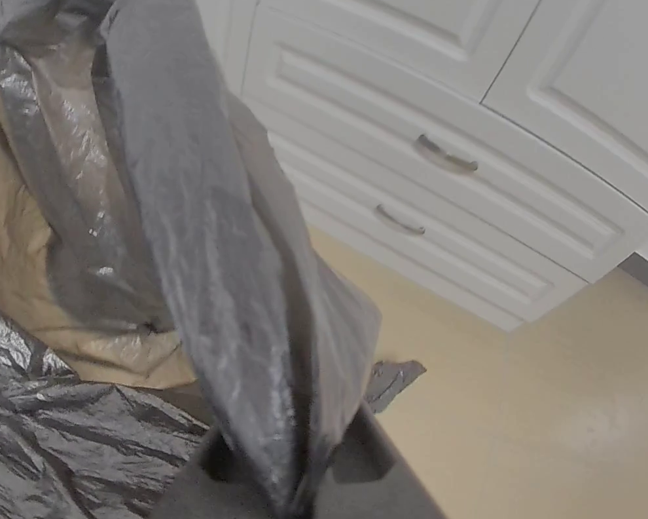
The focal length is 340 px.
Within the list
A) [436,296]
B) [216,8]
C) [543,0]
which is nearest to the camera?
[543,0]

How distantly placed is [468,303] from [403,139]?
1.438 feet

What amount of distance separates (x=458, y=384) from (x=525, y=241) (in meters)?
0.328

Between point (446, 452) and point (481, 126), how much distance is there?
0.593m

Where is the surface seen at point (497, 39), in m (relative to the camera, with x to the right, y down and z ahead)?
(0.247, -0.282, 0.373)

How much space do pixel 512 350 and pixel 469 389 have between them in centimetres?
17.9

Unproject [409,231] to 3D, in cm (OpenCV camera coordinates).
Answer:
(17.5, -5.3, 68.7)

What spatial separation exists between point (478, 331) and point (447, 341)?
0.097 m

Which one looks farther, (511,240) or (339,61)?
(511,240)

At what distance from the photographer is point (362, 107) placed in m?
0.528

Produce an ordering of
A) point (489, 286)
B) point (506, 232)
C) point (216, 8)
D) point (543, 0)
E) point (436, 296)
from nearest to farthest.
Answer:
point (543, 0) → point (216, 8) → point (506, 232) → point (489, 286) → point (436, 296)

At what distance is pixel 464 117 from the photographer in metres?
0.473

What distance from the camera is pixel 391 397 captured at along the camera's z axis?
1.871 ft

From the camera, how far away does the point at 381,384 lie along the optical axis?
1.825 feet

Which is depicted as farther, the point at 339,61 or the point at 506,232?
the point at 506,232

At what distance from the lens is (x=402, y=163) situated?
58.0 cm

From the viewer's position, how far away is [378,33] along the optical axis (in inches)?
16.75

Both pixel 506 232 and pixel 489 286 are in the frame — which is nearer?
pixel 506 232

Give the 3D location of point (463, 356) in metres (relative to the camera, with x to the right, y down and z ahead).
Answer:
(0.311, 0.224, 0.753)

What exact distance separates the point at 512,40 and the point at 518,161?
19.0cm

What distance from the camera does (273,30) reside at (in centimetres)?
47.5

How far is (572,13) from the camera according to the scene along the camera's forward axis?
0.308m

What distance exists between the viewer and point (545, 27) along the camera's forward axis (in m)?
0.336
